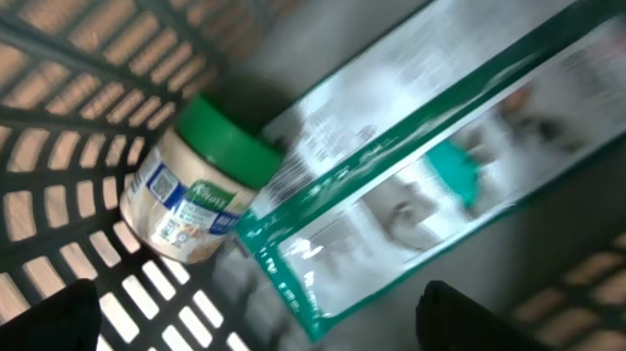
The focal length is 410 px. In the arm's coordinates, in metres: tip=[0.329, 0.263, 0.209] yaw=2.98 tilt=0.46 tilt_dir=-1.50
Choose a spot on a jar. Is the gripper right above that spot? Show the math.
Jar: pixel (205, 170)
Spot straight below the gripper: (282, 207)
Offset right in the picture ≈ -0.038 m
Offset up in the picture ≈ 0.026 m
Picture right, in the arm's axes = (cos(yaw), sin(yaw)) = (cos(2.98), sin(2.98)) = (-0.987, 0.161)
Picture up, in the arm's axes = (-sin(yaw), cos(yaw)) = (-0.161, -0.987)
Move = offset right * picture right + offset up * picture up = -0.038 * (-0.987, 0.161) + 0.026 * (-0.161, -0.987) = (0.033, -0.032) m
Target = tip + move = (0.329, 0.263) + (0.033, -0.032) = (0.362, 0.231) m
Length of the move = sqrt(0.033^2 + (-0.032)^2) = 0.046 m
Lined up (within 0.02 m)? 0.046 >= 0.02, so no
